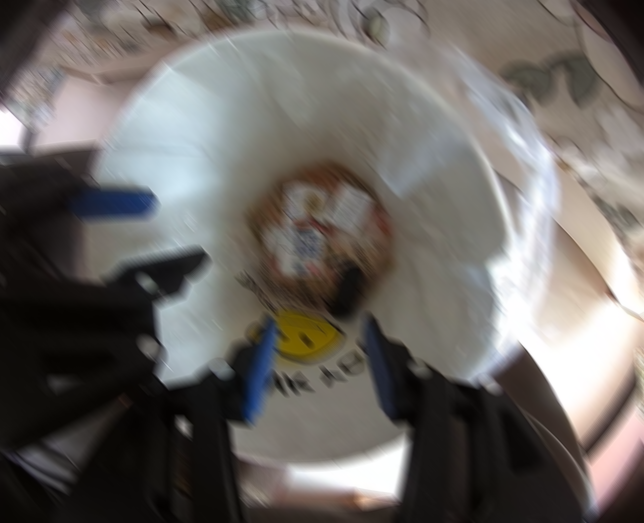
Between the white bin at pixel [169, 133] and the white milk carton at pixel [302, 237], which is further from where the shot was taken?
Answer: white milk carton
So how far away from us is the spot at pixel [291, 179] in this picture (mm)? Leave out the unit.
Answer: 344
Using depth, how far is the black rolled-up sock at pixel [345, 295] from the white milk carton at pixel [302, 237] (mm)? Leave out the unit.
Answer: 95
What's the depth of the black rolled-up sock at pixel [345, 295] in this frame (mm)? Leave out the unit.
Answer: 315
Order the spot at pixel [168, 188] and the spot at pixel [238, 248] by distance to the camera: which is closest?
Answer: spot at pixel [168, 188]
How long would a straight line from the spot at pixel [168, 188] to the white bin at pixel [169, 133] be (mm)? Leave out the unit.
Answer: 53
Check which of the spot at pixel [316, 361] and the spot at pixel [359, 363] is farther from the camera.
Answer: spot at pixel [316, 361]
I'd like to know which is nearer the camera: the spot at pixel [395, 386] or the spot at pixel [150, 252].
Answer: spot at pixel [395, 386]
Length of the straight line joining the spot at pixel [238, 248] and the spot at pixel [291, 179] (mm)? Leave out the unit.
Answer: 127
